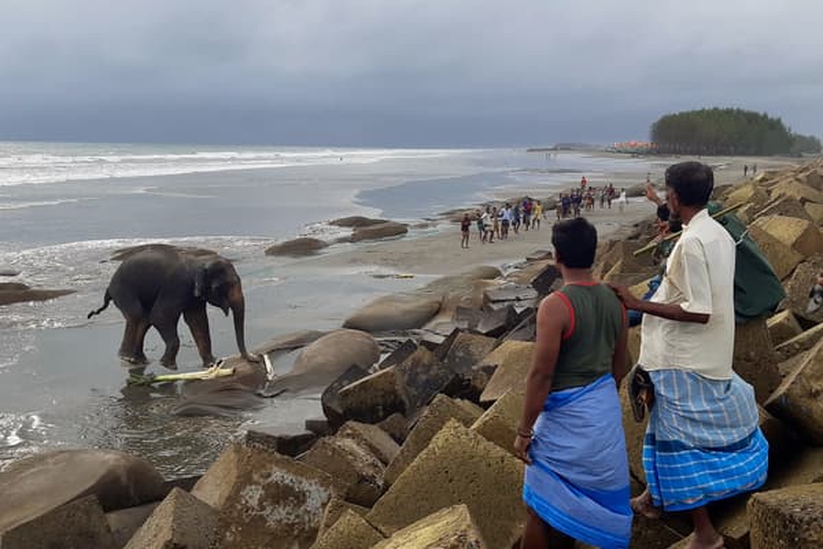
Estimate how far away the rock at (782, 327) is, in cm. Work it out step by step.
Opposite edges: (769, 333), (797, 319)
Real span ≈ 22.7 cm
Apparent span = √((797 − 769)² + (333 − 319)²) = 31 px
Focal length ≈ 730 px
Distance from the camera = focal length × real span / apparent span = 730 × 22.7 / 31 = 534.5 cm
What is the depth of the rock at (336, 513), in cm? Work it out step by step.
Opposite edges: (317, 534), (368, 509)
Real span ≈ 28.8 cm
Apparent span = √((368 − 317)² + (534 − 509)²) = 57 px
Distance from the camera = focal length × real span / apparent span = 730 × 28.8 / 57 = 368.8 cm
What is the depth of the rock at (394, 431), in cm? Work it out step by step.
Opposite edges: (377, 423), (401, 444)
Real span ≈ 25.1 cm
Apparent span = √((401 − 377)² + (444 − 423)²) = 32 px
Distance from the camera = focal length × real span / apparent span = 730 × 25.1 / 32 = 572.6 cm
